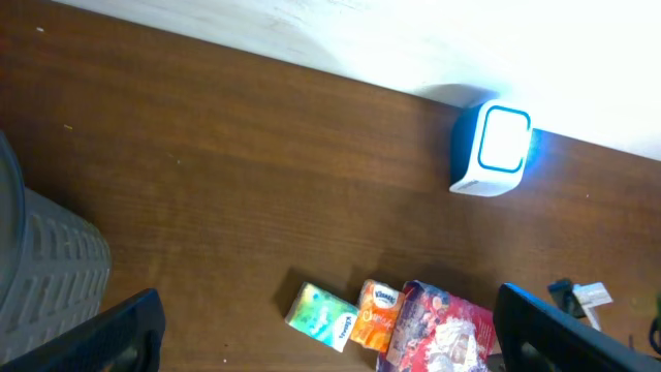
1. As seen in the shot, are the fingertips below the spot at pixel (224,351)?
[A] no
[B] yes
[A] no
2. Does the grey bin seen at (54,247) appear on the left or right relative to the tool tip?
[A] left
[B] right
[A] left
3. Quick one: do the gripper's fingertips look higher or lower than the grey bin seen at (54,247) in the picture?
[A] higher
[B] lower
[B] lower
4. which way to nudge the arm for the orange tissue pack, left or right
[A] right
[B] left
[A] right
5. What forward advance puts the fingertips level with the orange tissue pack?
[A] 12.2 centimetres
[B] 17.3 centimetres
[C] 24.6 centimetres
[C] 24.6 centimetres
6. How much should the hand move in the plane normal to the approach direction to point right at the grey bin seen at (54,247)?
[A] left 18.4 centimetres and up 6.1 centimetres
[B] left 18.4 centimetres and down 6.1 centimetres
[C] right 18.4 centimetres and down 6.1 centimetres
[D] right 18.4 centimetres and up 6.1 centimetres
[B] left 18.4 centimetres and down 6.1 centimetres
